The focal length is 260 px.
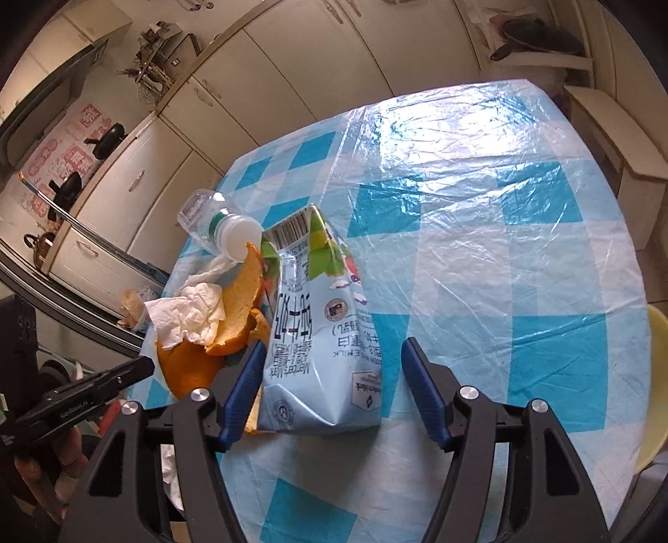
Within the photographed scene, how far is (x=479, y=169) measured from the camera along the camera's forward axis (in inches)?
5.95

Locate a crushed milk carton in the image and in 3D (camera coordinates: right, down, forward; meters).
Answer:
[321, 333], at (-0.005, 0.022, 0.103)

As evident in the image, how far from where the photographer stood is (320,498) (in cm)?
10.2

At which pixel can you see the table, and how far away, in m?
(501, 234), 0.124 m

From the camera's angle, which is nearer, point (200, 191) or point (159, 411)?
point (159, 411)

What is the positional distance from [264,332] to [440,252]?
0.377 ft

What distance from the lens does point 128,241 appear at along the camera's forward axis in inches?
36.06

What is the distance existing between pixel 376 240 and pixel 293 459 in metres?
0.150

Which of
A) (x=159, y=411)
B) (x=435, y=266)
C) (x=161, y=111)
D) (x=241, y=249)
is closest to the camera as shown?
(x=159, y=411)

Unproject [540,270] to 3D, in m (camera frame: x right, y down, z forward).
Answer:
(0.107, -0.005, 0.103)

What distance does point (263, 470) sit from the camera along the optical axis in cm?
12.5

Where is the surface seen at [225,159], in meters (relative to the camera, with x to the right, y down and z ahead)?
(-0.627, -0.692, 1.270)

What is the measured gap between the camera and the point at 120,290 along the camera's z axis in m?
0.857

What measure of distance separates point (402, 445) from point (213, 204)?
0.254 metres

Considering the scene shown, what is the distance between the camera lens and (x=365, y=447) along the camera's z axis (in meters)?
0.108

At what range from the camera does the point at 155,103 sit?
45.98 inches

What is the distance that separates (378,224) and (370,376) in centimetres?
11.3

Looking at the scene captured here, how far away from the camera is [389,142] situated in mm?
217

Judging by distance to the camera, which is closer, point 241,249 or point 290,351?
point 290,351
